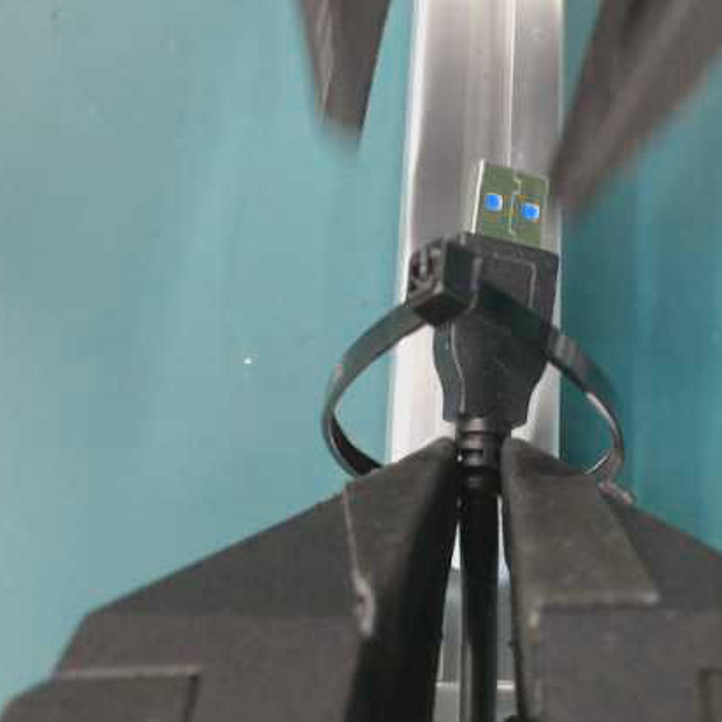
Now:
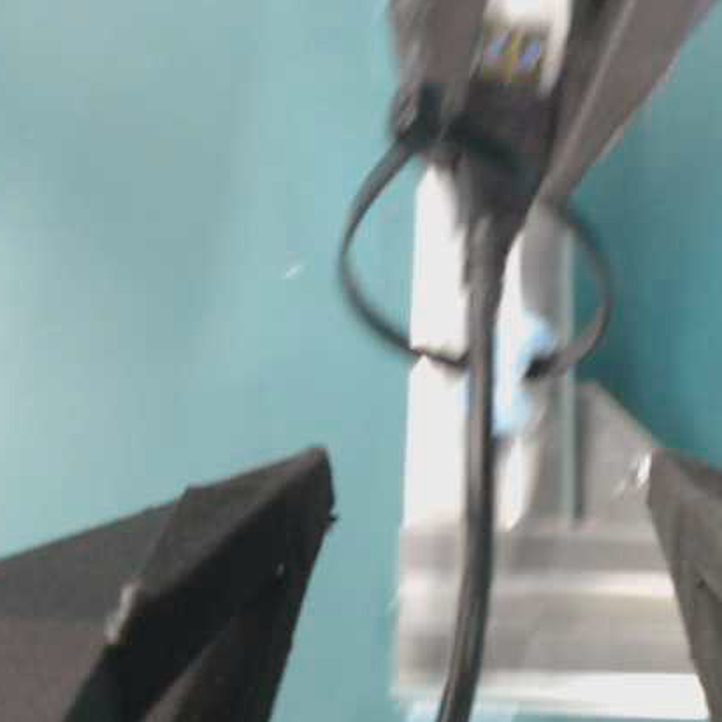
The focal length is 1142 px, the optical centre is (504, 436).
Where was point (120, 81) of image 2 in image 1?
[40, 138]
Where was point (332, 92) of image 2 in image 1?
[283, 163]
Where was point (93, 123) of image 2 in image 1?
[8, 186]
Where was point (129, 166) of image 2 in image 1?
[48, 237]
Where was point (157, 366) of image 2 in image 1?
[75, 475]
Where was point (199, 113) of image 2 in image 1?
[131, 180]
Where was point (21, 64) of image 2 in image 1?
out of view
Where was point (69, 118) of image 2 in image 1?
out of view
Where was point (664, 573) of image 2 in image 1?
out of view
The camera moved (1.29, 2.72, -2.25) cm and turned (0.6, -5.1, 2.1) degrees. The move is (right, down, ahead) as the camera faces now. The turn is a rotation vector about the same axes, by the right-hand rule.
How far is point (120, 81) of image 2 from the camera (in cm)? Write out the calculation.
Match in image 1: (40, 138)
Lens distortion: small
Without the rotation = (40, 138) rotated by (-0.6, 5.1, -2.1) degrees = (146, 175)
Disparity in y = 175 − 81 = 94 px
Pixels from centre = 175 − 436 = -261 px
Depth = (focal length × move down − pixels from centre × move ahead) / disparity = (1142 × 2.72 − (-261) × (-2.25)) / 94 = (3106.24 − 587.25) / 94 = 2518.99 / 94 = 26.8 cm
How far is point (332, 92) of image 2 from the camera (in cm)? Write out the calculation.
Match in image 1: (283, 163)
Lens distortion: small
Without the rotation = (283, 163) rotated by (-0.6, 5.1, -2.1) degrees = (378, 185)
Disparity in y = 185 − 92 = 93 px
Pixels from centre = 185 − 436 = -251 px
Depth = (focal length × move down − pixels from centre × move ahead) / disparity = (1142 × 2.72 − (-251) × (-2.25)) / 93 = (3106.24 − 564.75) / 93 = 2541.49 / 93 = 27.3 cm
